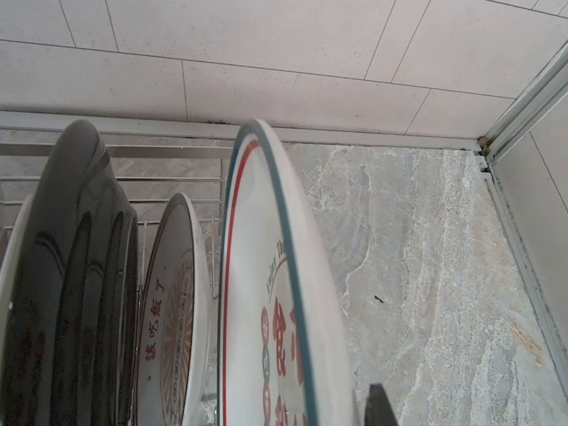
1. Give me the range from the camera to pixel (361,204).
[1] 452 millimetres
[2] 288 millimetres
1
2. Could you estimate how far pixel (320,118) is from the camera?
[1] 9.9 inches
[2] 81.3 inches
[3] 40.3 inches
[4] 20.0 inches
4
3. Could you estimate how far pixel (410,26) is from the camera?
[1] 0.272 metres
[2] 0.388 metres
2
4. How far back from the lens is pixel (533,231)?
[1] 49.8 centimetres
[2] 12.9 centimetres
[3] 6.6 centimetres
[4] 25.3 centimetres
1
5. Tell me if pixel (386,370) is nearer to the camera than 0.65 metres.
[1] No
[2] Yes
2
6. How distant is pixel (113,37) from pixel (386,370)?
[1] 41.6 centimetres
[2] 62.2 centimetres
1
